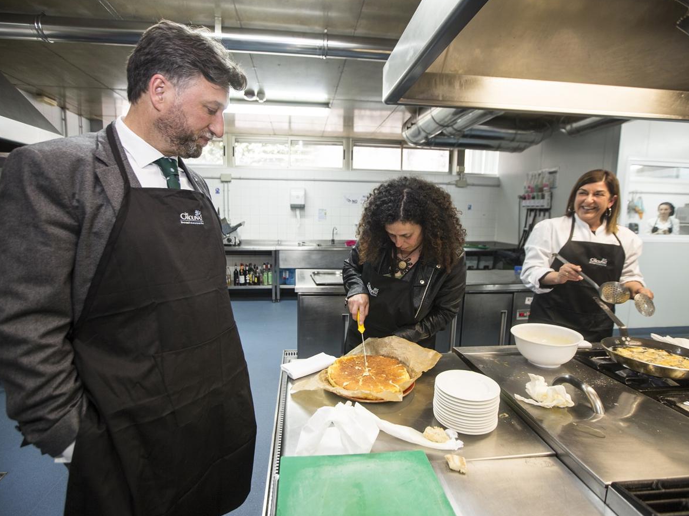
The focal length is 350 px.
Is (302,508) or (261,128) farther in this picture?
(261,128)

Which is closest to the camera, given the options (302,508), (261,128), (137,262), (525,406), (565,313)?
(302,508)

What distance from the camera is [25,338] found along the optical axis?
2.48 ft

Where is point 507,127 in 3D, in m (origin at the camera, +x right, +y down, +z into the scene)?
(2.12, -1.69, 4.55)

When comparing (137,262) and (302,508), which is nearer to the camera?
(302,508)

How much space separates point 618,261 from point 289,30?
2975mm

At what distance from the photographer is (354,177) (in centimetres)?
630

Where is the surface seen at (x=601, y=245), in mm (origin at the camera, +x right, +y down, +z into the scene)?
(1502, -71, 2049)

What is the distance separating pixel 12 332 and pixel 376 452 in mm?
864

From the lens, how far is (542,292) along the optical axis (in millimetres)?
2159

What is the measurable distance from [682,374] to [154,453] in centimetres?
160

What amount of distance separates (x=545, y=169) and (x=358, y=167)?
310cm

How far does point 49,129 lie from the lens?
275cm

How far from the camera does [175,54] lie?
941 millimetres

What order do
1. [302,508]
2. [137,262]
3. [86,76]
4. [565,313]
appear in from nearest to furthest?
[302,508]
[137,262]
[565,313]
[86,76]

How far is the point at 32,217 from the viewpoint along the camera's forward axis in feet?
2.52

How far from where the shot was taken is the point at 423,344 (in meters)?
1.75

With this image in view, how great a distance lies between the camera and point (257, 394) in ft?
9.54

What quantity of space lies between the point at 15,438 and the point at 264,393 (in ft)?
5.34

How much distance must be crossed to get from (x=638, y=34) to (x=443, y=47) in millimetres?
647

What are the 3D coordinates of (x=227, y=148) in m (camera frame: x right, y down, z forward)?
(-2.06, -1.92, 6.16)

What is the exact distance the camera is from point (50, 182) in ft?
2.59

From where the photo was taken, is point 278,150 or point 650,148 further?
point 278,150
